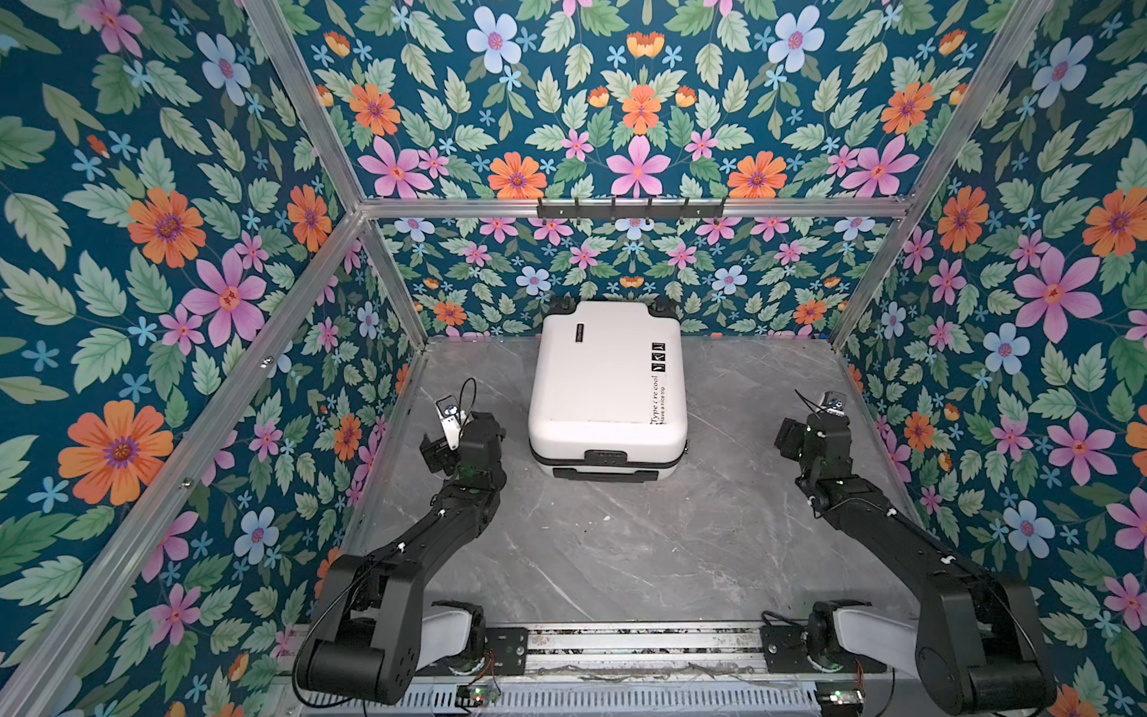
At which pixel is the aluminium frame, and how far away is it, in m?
(196, 437), 0.574 m
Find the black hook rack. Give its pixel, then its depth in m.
(576, 211), 0.933 m
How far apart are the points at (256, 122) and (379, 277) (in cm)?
39.6
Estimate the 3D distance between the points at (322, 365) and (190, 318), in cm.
28.2
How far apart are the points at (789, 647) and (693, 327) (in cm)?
78.0
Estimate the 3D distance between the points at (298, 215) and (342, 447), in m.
0.463
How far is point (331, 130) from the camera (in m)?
0.833
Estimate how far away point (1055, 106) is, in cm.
66.8
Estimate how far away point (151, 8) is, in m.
0.545
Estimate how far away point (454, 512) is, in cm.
59.7
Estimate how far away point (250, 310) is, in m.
0.700
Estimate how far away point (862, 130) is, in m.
0.838
